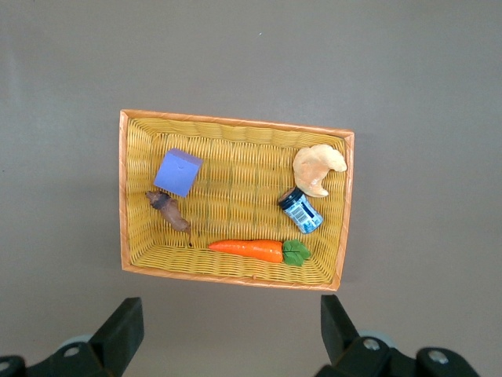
width of the yellow basket at (248,155)	392 mm.
estimated depth of the purple cube at (180,166)	510 mm.
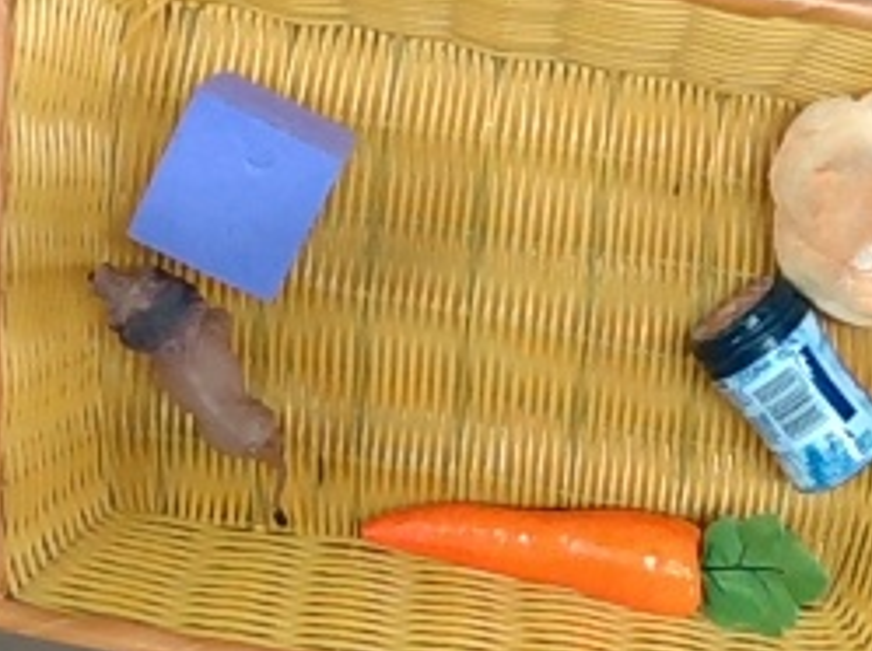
width of the purple cube at (253,162)	59 mm.
estimated depth of the yellow wicker tray at (565,117)	549 mm.
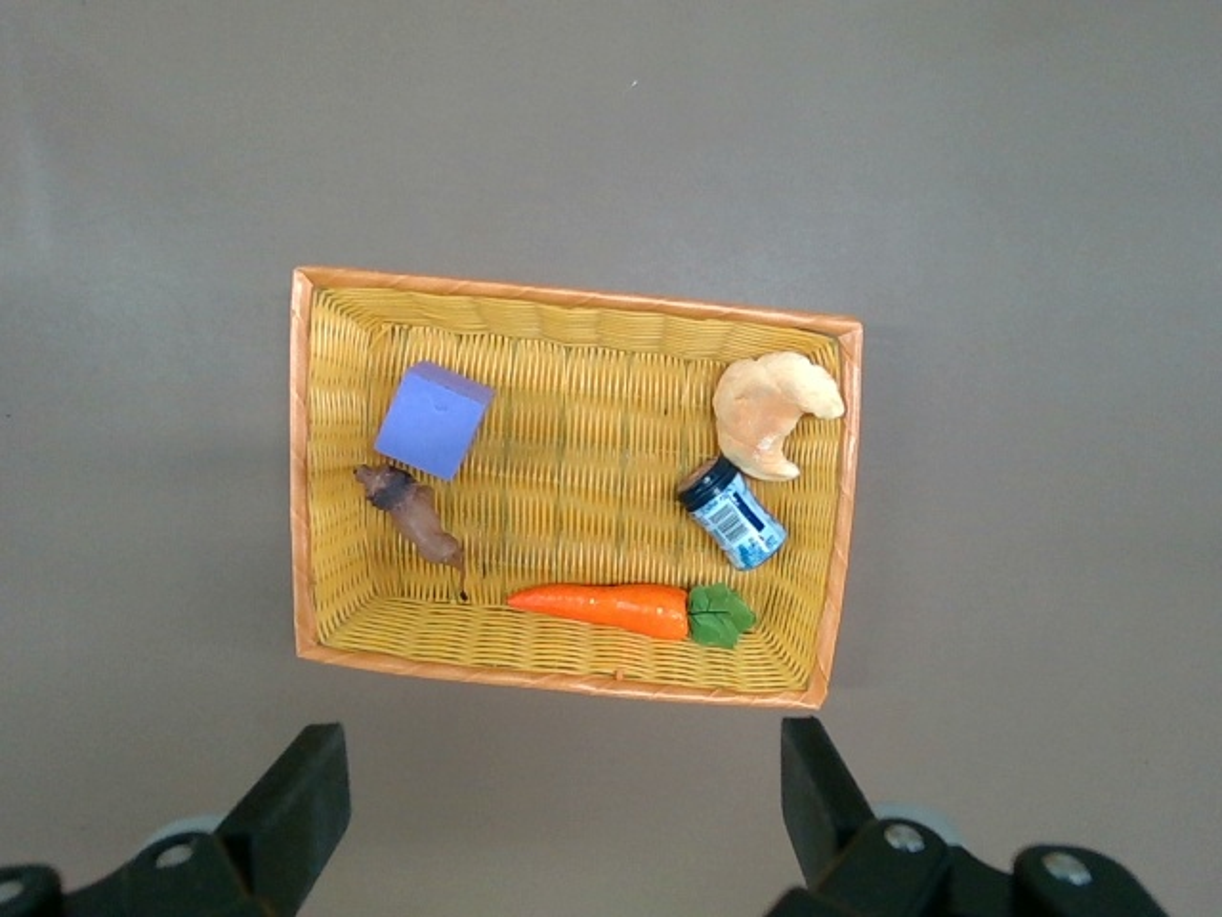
estimated depth of the orange toy carrot at (642,610)	565 mm.
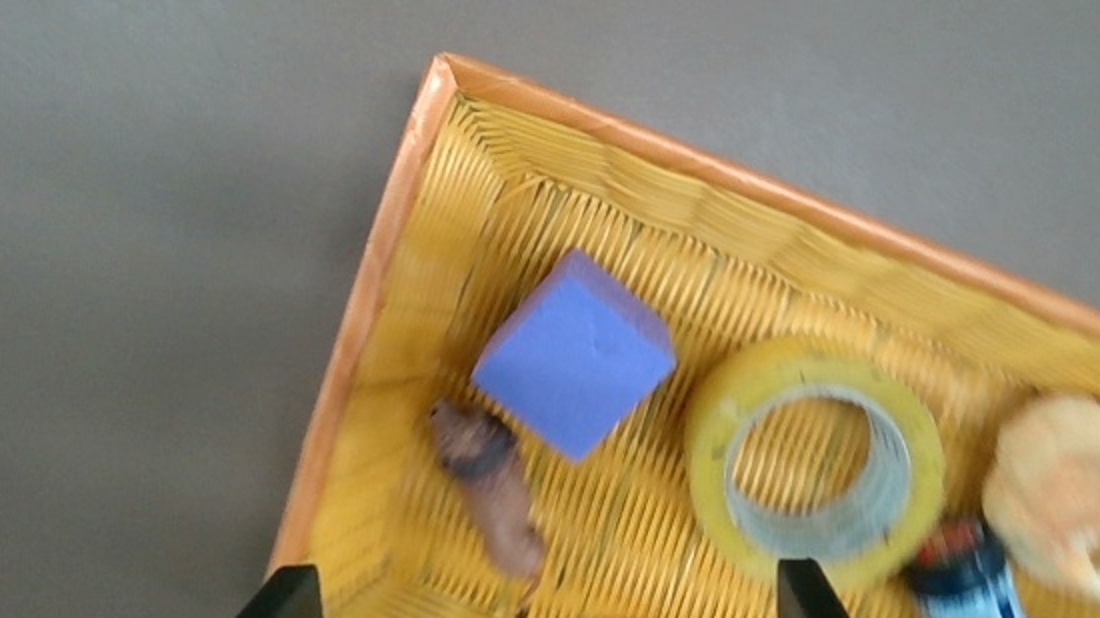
estimated depth of the yellow basket at (511,177)	356 mm.
